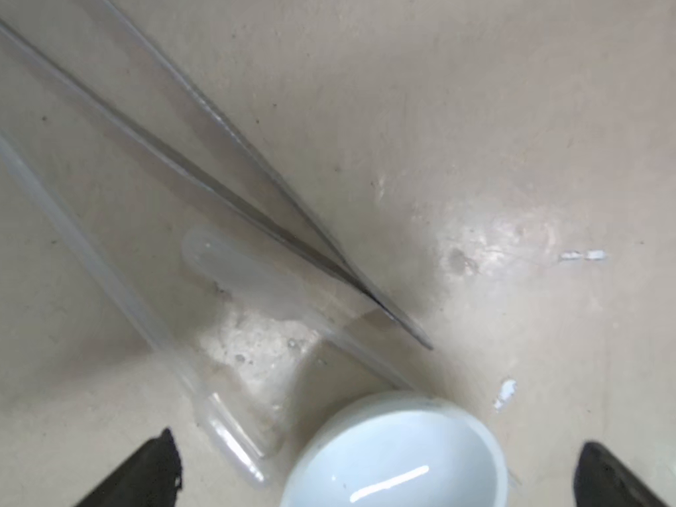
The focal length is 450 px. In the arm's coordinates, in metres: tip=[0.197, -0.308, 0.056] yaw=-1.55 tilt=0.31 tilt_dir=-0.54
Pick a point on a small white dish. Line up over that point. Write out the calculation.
Small white dish: pixel (394, 497)
Going straight down, the gripper lands at: (347, 361)
Offset right in the image ~ 0.013 m
Offset up in the image ~ -0.039 m
Image right, in the arm's axes = (cos(yaw), sin(yaw)) = (cos(-1.55), sin(-1.55)) = (0.021, -1.000)
Image up, in the arm's axes = (-sin(yaw), cos(yaw)) = (1.000, 0.021)
Move = offset right * image right + offset up * image up = 0.013 * (0.021, -1.000) + (-0.039) * (1.000, 0.021) = (-0.039, -0.014) m
New position = tip + move = (0.197, -0.308) + (-0.039, -0.014) = (0.158, -0.322) m
Distance to move = sqrt((-0.039)**2 + (-0.014)**2) = 0.041 m
Lined up to begin with (within 0.02 m)? 0.041 >= 0.02, so no
